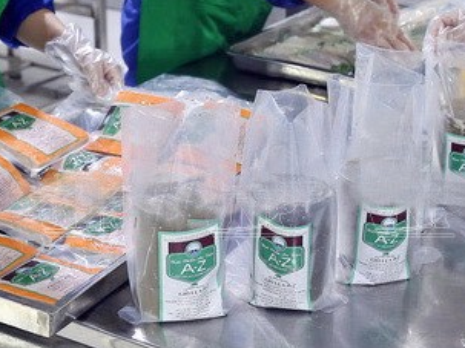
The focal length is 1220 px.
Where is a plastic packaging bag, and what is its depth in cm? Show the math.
Position in the image: (382, 164)
Edge pixels: (376, 284), (385, 51)
Size in pixels = sqrt((385 - 376)^2 + (284 - 51)^2) = 233 px
Actual size: about 29.9 cm
Depth = focal length * actual size / size in pixels = 1220 * 29.9 / 233 = 156.6 cm
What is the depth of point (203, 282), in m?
1.446
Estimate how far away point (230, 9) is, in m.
2.586
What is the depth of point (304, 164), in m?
1.482
